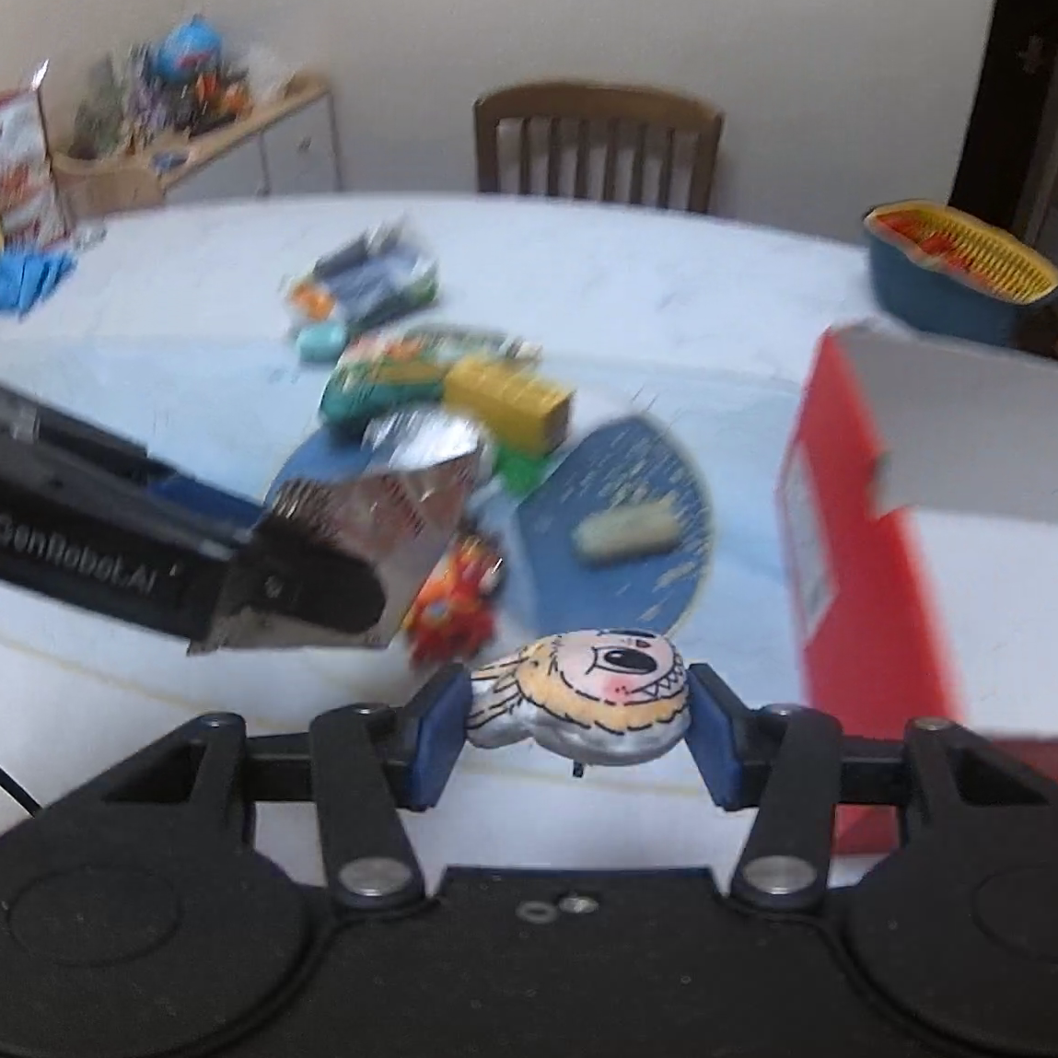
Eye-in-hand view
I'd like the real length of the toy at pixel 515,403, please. 3.0 in
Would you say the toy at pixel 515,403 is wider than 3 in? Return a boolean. false
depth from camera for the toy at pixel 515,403 14.7 in
